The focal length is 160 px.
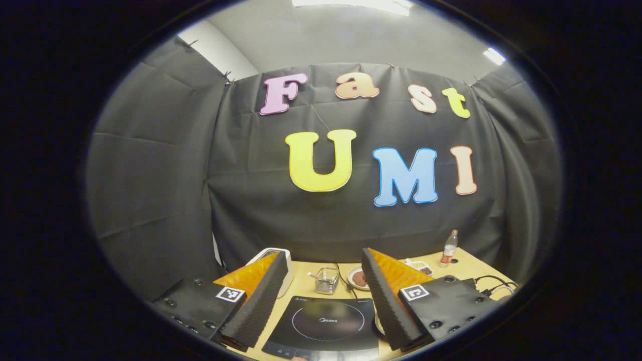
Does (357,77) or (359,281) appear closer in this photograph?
(359,281)

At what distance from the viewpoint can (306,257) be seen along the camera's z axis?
0.80 metres

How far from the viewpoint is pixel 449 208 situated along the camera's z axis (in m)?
0.70

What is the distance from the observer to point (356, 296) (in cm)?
48.2

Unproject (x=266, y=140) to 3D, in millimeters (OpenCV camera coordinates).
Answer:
(-309, -268, 845)

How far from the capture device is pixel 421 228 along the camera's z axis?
2.374 feet

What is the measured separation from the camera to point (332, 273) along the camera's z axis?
594mm

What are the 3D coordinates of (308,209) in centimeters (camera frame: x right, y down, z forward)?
(-6.5, 15.8, 79.8)

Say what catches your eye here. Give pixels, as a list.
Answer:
- induction cooktop (326, 321)

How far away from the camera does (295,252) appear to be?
805mm

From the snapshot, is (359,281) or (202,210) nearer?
(359,281)

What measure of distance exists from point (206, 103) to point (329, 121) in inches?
33.43

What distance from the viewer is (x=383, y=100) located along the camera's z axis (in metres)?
0.79

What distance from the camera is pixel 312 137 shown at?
817mm

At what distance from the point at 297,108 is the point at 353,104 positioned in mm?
332

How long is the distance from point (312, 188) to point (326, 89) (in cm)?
68.6

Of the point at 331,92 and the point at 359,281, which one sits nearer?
the point at 359,281

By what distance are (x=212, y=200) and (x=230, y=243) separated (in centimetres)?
32.7
